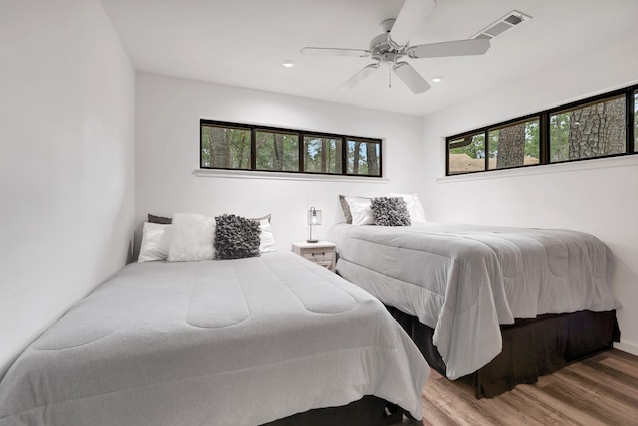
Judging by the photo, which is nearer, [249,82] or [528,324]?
[528,324]

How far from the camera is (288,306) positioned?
1.26m

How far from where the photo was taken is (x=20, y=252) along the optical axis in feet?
3.41

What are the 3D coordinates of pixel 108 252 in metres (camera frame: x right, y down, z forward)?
(-1.50, 0.28, 1.99)

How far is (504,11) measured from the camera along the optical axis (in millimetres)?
1912

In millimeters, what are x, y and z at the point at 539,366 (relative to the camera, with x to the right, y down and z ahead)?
(1456, 1014, 1863)

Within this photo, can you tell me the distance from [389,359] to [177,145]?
2853 millimetres

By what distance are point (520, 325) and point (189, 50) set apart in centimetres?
327

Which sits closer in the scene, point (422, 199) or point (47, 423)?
point (47, 423)

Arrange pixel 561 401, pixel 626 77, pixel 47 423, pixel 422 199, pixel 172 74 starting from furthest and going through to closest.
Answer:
pixel 422 199 → pixel 172 74 → pixel 626 77 → pixel 561 401 → pixel 47 423

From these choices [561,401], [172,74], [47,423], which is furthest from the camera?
[172,74]

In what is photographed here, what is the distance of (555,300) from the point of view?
6.21ft

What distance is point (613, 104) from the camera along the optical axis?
2.43 meters

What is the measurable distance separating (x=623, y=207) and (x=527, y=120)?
1252 millimetres

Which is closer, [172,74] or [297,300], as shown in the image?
[297,300]

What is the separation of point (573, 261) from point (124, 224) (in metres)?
3.56

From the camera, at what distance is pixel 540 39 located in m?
2.27

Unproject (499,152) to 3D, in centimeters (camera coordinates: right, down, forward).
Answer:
(216, -72, 335)

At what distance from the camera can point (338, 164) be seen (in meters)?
3.85

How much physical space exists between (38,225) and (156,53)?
1993 mm

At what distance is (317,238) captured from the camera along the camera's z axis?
3.62 meters

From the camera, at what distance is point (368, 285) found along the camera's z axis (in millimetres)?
2662

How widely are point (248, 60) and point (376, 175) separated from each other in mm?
2274
